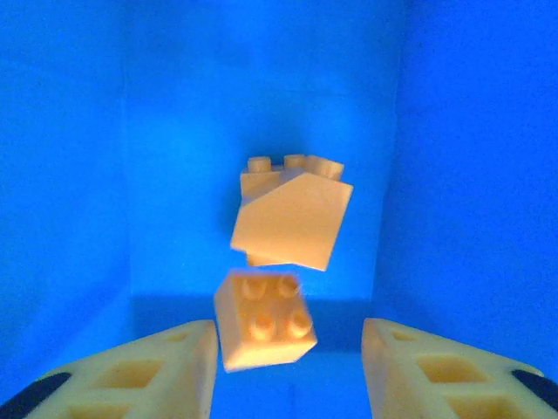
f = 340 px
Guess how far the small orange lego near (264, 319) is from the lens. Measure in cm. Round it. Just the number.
9
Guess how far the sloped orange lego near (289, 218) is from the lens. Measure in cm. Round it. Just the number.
11
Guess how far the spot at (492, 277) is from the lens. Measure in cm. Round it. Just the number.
9
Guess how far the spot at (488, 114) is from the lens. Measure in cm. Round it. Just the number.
10
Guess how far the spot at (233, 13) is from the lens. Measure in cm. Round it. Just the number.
15
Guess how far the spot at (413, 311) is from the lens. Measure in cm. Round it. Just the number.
14
